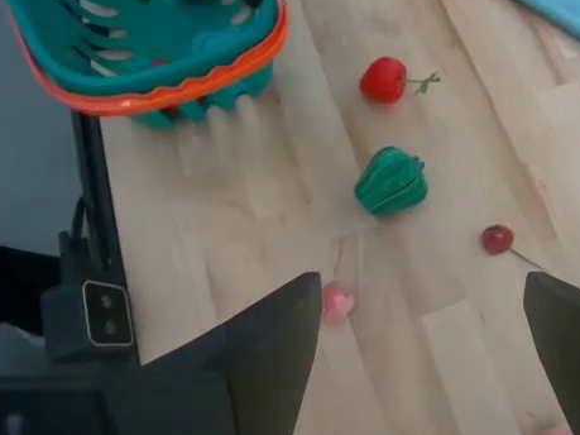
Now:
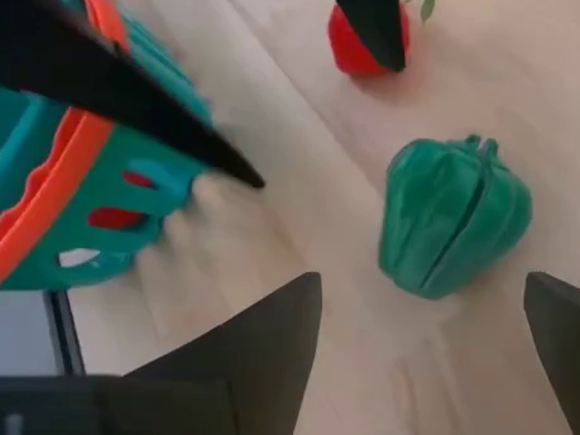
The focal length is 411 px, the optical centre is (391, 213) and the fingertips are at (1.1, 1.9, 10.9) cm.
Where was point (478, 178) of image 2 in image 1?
[414, 176]
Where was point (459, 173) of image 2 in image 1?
[409, 170]
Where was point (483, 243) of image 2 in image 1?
[401, 201]
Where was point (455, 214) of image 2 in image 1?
[399, 185]
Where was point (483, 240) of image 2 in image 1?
[402, 200]
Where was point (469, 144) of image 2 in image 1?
[414, 160]
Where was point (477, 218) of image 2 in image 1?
[406, 190]
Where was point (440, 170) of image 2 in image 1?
[402, 164]
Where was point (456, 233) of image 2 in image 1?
[395, 192]
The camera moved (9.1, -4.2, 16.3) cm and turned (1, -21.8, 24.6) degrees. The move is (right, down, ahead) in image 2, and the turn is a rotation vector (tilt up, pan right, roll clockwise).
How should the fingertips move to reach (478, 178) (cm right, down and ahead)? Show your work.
In image 1: (414, 176)
Lens distortion: small
Without the rotation = (414, 176) rotated by (-1, 21.8, -24.6) degrees = (559, 138)
Parallax in x = 559 - 478 = 81 px
Pixels from centre = 559 - 391 = 168 px
Depth = (focal length * move right - pixels from centre * move ahead) / parallax = (411 * 9.1 - 168 * 16.3) / 81 = (3740.1 - 2738.4) / 81 = 1001.7 / 81 = 12.4 cm
Right of the camera = (x - centre x) * depth / focal length = (478 - 391) * 12.4 / 411 = 2.6 cm
Down from the camera = (y - centre y) * depth / focal length = (178 - 213) * 12.4 / 411 = -1.1 cm
From the fingertips = (right, down, depth) - fingertips = (2.6, -1.1, 12.4) - (1.1, 1.9, 10.9) = (1.5, -3.0, 1.5) cm
Between the fingers? no
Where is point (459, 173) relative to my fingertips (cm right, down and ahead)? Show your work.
In image 1: (409, 170)
Lens distortion: small
Without the rotation = (409, 170) rotated by (-1, 21.8, -24.6) degrees = (550, 135)
Parallax in x = 550 - 459 = 91 px
Pixels from centre = 550 - 391 = 159 px
Depth = (focal length * move right - pixels from centre * move ahead) / parallax = (411 * 9.1 - 159 * 16.3) / 91 = (3740.1 - 2591.7) / 91 = 1148.4 / 91 = 12.6 cm
Right of the camera = (x - centre x) * depth / focal length = (459 - 391) * 12.6 / 411 = 2.1 cm
Down from the camera = (y - centre y) * depth / focal length = (173 - 213) * 12.6 / 411 = -1.2 cm
From the fingertips = (right, down, depth) - fingertips = (2.1, -1.2, 12.6) - (1.1, 1.9, 10.9) = (1.0, -3.1, 1.7) cm
Between the fingers? no
